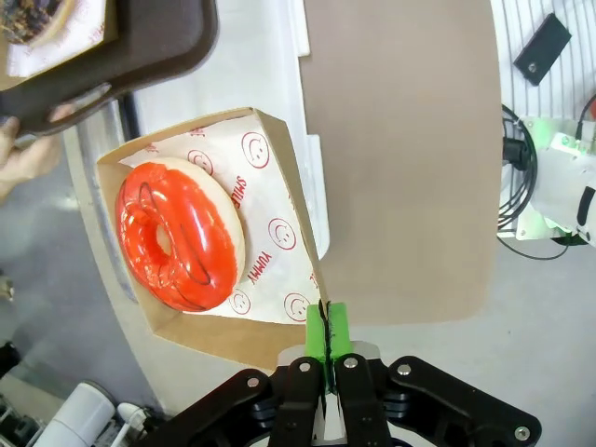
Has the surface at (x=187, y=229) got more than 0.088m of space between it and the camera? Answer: yes
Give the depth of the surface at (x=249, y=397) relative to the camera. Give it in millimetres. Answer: I'd estimate 95mm.
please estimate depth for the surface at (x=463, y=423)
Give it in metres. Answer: Roughly 0.075m from the viewpoint.
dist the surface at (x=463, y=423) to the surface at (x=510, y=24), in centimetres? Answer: Straight line: 70.7cm.
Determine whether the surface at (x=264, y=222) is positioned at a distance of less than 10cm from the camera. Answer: no
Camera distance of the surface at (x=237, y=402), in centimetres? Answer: 9.3cm, roughly.
